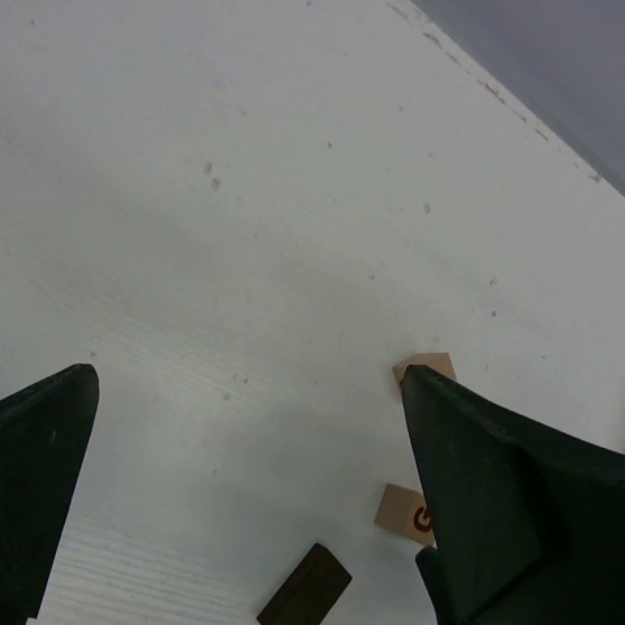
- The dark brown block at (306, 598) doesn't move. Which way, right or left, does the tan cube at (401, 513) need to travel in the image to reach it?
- left
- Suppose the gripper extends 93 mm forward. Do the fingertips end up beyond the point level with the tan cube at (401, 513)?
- yes
